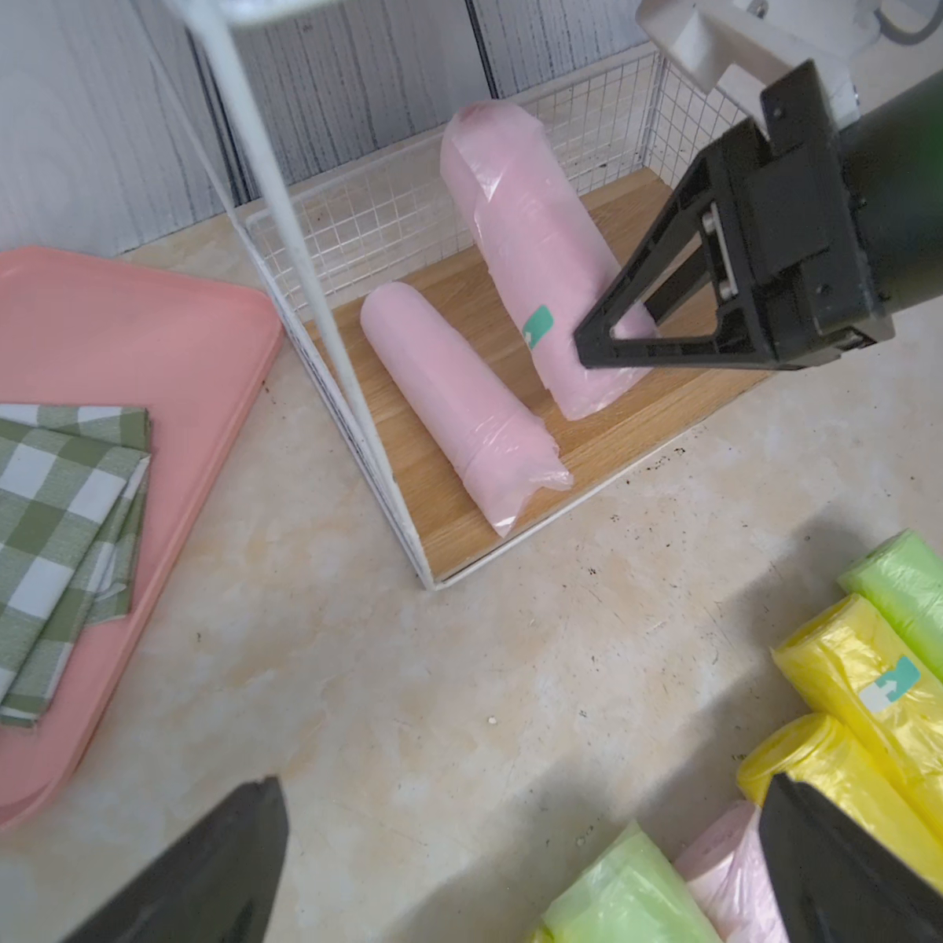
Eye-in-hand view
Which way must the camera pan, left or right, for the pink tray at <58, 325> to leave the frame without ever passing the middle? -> right
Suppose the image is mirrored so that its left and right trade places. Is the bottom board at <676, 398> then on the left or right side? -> left
